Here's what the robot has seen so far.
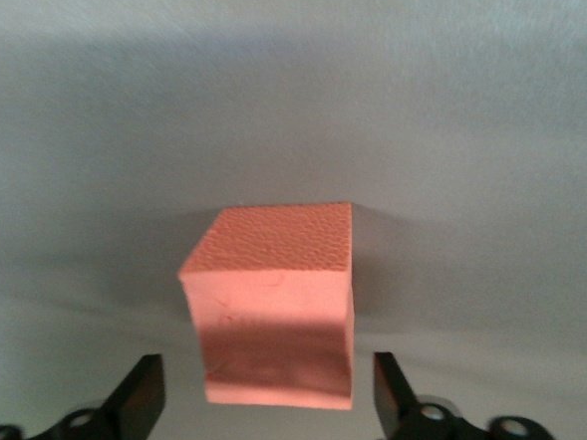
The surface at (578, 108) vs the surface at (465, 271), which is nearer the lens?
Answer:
The surface at (578, 108)
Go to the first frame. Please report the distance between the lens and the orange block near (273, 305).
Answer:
About 14.4 cm
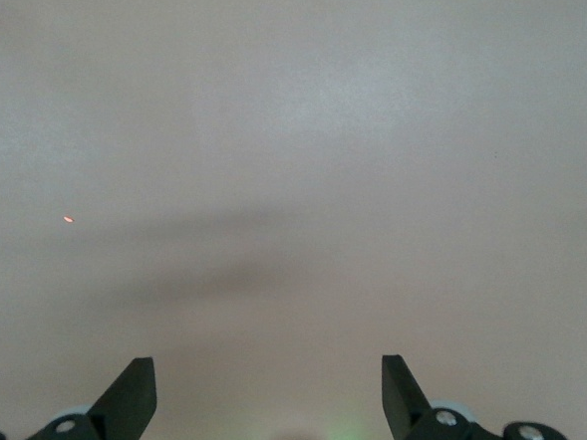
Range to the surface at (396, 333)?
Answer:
About 67.7 cm
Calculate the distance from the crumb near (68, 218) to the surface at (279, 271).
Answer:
About 36.1 cm
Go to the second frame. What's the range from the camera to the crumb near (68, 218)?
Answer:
About 63.4 cm
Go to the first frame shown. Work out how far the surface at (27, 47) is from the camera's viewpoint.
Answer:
About 17.3 cm
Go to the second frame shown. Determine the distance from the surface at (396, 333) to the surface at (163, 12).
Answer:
About 64.3 cm
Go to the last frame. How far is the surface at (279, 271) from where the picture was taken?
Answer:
About 65.3 cm
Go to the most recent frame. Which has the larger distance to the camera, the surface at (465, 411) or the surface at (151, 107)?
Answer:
The surface at (465, 411)
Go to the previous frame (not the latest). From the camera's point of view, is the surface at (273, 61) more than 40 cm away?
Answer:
No
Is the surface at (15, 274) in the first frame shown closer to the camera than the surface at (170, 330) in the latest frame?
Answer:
Yes
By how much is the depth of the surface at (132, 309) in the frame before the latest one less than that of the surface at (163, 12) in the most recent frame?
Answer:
34.6 cm
